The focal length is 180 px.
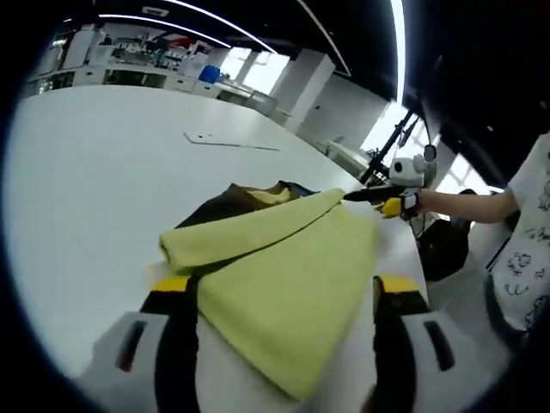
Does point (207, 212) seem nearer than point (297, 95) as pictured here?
Yes

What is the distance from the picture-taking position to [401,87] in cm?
254.3

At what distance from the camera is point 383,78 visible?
320.6 cm

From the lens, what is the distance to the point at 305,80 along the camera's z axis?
3.650m

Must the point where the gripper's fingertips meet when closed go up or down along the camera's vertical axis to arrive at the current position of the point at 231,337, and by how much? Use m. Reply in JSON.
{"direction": "down", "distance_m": 0.043}

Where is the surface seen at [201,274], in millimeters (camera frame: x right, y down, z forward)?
(-64, 56, 124)

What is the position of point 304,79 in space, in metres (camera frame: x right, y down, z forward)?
(0.518, -2.948, 3.653)

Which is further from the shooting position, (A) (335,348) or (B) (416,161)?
(B) (416,161)

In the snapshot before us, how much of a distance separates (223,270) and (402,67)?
11.329 feet

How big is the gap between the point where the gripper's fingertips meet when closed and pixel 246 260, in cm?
4.8

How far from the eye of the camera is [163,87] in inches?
55.33

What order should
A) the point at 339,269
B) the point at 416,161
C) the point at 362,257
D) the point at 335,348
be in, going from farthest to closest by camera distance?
the point at 416,161 → the point at 362,257 → the point at 339,269 → the point at 335,348

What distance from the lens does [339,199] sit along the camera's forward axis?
39.6 centimetres

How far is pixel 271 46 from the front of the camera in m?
4.276

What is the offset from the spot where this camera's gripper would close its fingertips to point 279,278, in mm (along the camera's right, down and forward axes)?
(-1, 23, 39)

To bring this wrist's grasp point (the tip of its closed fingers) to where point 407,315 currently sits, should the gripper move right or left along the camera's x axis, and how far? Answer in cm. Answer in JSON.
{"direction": "right", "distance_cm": 6.0}

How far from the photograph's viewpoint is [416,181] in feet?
1.028

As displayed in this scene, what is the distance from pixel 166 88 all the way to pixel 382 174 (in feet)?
7.432

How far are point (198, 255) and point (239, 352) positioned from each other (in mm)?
81

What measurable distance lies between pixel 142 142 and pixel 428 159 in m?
0.566

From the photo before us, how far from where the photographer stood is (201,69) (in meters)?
1.694

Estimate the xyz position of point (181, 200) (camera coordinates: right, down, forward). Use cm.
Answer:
(-11.4, -0.2, 18.2)

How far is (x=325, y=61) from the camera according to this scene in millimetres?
3399

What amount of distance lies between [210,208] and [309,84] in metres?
4.560

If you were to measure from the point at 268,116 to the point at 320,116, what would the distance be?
2.807 metres

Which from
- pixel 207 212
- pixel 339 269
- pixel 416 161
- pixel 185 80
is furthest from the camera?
pixel 185 80
